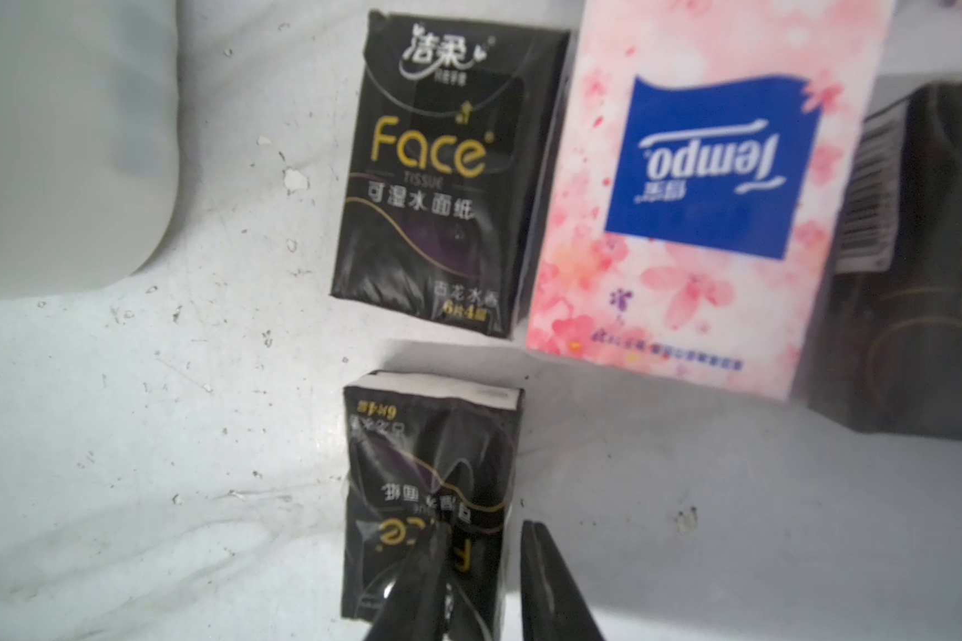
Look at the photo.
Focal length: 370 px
* **in-plane offset from the gripper's centerline to the black pack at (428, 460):** Left: 1 centimetre and up: 2 centimetres
* **sensor-to-black pack distance:** 9 centimetres
